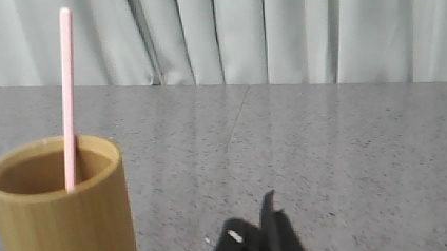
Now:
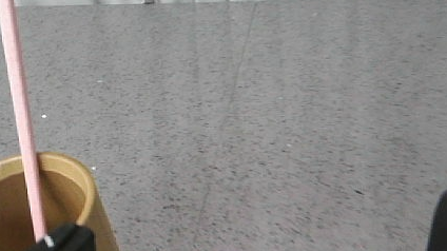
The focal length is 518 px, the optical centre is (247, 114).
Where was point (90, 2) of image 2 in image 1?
[104, 83]
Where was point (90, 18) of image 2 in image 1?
[103, 94]
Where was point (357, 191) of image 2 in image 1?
[331, 213]
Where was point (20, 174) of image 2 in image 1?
[60, 151]
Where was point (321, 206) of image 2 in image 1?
[299, 223]
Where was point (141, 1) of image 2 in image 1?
[149, 83]
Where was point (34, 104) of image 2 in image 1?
hidden
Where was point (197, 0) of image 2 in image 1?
[198, 83]
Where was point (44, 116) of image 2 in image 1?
hidden
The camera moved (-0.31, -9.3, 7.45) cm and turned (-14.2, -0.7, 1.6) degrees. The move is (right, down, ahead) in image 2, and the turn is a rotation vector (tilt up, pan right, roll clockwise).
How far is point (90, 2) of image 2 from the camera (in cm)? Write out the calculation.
Match in image 1: (104, 83)
Lens distortion: small
Without the rotation = (104, 83) rotated by (14.2, 0.7, -1.6) degrees = (102, -46)
Shift in y = -46 - 2 = -48 px
Pixels from centre = -46 - 114 = -160 px
Depth = (focal length * move down - pixels from centre * move ahead) / shift = (518 * (-9.3) - (-160) * 7.45) / (-48) = (-4817.4 - (-1192)) / (-48) = -3625.4 / (-48) = 75.5 cm
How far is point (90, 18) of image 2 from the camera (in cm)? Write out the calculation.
Match in image 1: (103, 94)
Lens distortion: small
Without the rotation = (103, 94) rotated by (14.2, 0.7, -1.6) degrees = (102, -34)
Shift in y = -34 - 18 = -52 px
Pixels from centre = -34 - 114 = -148 px
Depth = (focal length * move down - pixels from centre * move ahead) / shift = (518 * (-9.3) - (-148) * 7.45) / (-52) = (-4817.4 - (-1102.6)) / (-52) = -3714.8 / (-52) = 71.4 cm
